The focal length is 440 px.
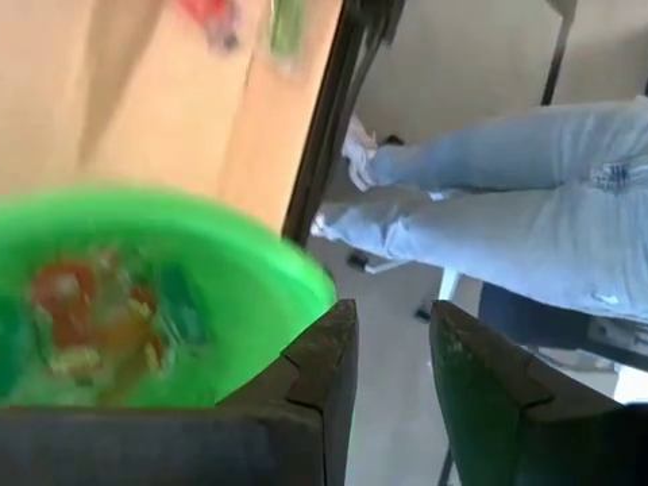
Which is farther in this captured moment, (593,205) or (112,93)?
(593,205)

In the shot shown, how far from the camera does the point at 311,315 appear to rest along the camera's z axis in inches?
6.49

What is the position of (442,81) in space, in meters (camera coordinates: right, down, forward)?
(0.414, -0.562, 1.498)

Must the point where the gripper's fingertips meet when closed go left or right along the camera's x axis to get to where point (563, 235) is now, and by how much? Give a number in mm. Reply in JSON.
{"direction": "right", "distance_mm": 348}

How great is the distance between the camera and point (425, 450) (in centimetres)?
174.4

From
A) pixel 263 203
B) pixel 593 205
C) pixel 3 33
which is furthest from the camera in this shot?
pixel 593 205

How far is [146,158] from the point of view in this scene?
0.820 ft

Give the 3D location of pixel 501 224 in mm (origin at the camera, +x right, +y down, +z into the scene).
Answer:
(309, -32, 738)

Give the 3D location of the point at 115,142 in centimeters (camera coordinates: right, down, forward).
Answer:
(-11.0, -5.3, 24.1)

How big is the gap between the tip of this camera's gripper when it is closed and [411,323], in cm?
151.7

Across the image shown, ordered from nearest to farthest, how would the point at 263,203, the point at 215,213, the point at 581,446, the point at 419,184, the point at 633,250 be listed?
1. the point at 581,446
2. the point at 215,213
3. the point at 263,203
4. the point at 633,250
5. the point at 419,184

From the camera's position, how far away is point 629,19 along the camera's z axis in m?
2.119

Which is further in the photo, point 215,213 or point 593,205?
point 593,205

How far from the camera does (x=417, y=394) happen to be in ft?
5.451

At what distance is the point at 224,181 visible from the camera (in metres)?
0.276

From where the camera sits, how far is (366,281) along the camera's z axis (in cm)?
142.7

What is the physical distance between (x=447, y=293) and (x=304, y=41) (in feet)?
4.463

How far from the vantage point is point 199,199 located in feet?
0.884

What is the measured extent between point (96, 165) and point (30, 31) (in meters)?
0.065

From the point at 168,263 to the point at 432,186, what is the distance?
35.42 inches

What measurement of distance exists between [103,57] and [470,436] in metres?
0.244

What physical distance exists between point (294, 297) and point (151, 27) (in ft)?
0.568

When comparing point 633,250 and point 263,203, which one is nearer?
point 263,203

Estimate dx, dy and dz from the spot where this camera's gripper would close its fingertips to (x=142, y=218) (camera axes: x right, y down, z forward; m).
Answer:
(-0.072, -0.027, 0.024)

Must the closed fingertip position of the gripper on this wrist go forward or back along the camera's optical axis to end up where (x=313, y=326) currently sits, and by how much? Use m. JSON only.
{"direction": "back", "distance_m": 0.021}

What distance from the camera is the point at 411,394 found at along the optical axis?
1637 mm

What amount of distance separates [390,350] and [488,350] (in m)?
1.529
